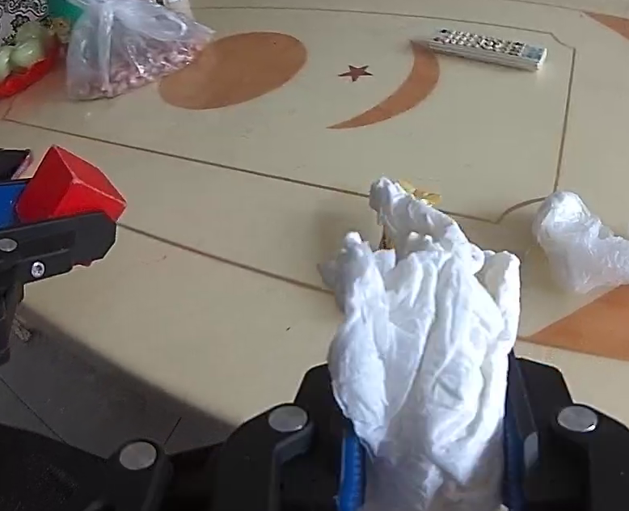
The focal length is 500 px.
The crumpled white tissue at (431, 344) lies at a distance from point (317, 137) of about 428 mm.
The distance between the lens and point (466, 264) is 98 mm.
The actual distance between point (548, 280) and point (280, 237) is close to 217 mm.
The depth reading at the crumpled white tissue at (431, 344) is 88 mm.
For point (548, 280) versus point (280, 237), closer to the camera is point (548, 280).
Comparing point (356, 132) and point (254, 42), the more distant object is point (254, 42).
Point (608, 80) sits 475 mm from the camera.
